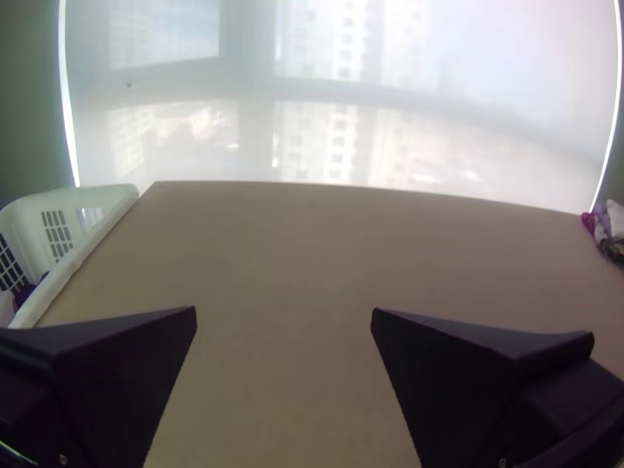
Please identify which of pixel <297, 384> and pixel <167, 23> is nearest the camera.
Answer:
Pixel <297, 384>
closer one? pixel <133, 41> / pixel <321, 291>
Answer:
Pixel <321, 291>
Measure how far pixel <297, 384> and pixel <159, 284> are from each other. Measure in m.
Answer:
0.181 m
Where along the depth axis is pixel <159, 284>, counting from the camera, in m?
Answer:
0.285 m
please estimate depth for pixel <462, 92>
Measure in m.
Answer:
0.644 m
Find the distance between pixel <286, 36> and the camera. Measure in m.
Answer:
0.573 m
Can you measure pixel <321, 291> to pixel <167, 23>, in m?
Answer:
0.696 m
